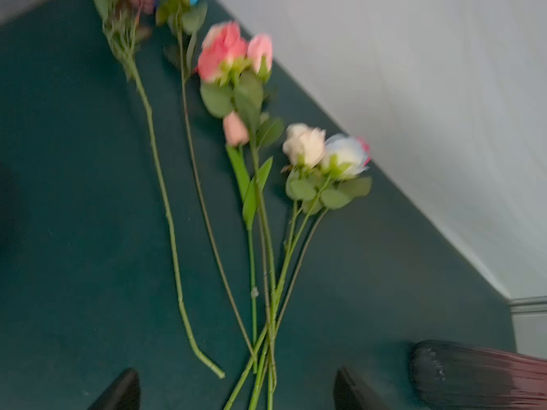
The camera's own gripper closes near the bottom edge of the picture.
**Question:** Need to align with the stem at (131, 64): what's my horizontal and vertical correction? (Unit: inches)
**Answer:** 5.0 in to the left and 4.4 in up

**Question:** Still short of the stem at (131, 64) after the jaws advance 20 in straight ahead?
**Answer:** nope

